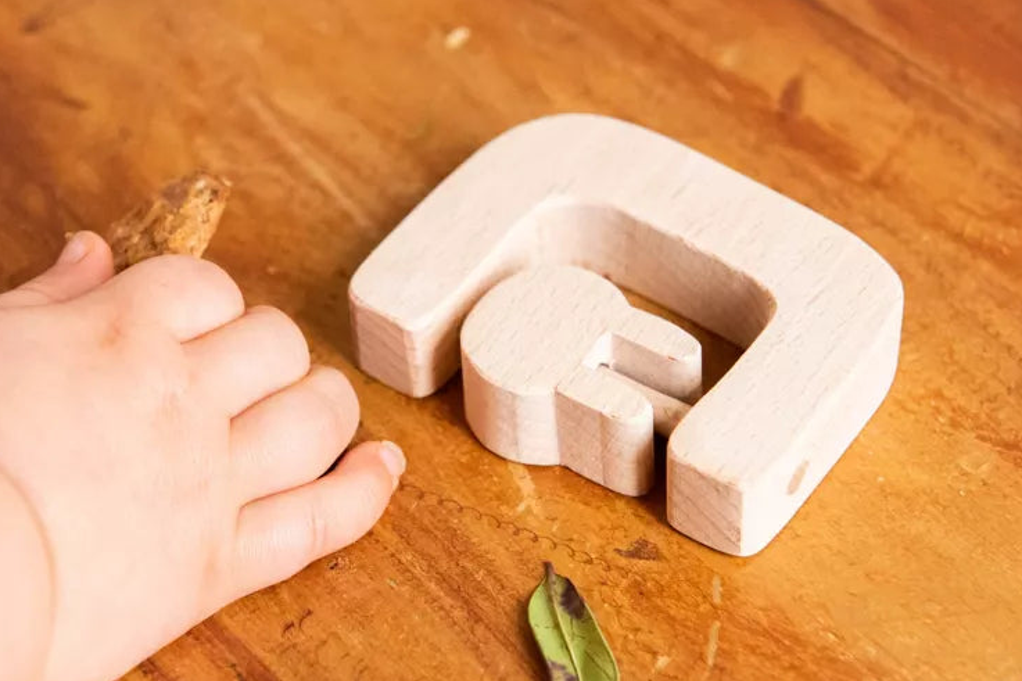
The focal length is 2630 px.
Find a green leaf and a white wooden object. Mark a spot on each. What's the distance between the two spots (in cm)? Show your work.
Green leaf: at (578, 671), depth ≈ 37.2 cm
White wooden object: at (673, 264), depth ≈ 40.7 cm
Difference in the image plane ≈ 6.1 cm
Depth difference = 40.7 - 37.2 = 3.5 cm
Straight-line distance = √(difference in the image plane² + depth difference²) = √(6.1² + 3.5²) = 7.0 cm
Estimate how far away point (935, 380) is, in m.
0.402
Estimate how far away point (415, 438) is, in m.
0.404
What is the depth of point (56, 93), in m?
0.457
